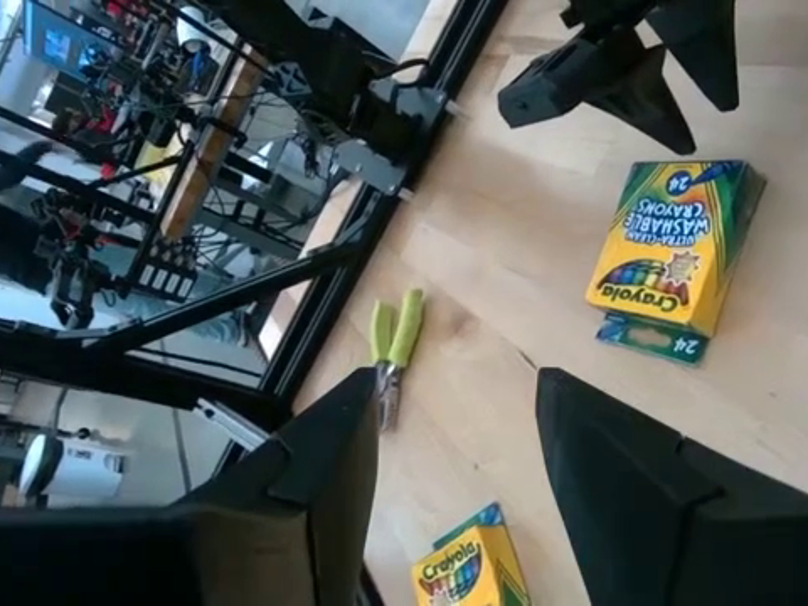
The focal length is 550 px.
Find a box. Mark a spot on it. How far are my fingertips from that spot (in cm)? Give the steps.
Where the fingertips would meet: at (466, 392), depth ≈ 10.9 cm
Box: at (687, 207), depth ≈ 31.9 cm
Ahead = object depth − fingertip depth = 31.9 − 10.9 = 21.0 cm
Right of the fingertips ≈ 15.1 cm
Down from the fingertips ≈ -7.3 cm
Straight-line distance = √(ahead² + right² + down²) = √(21.0² + 15.1² + (-7.3)²) = 26.9 cm
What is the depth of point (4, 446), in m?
3.803
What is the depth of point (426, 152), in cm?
61.4
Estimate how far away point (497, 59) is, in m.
0.572
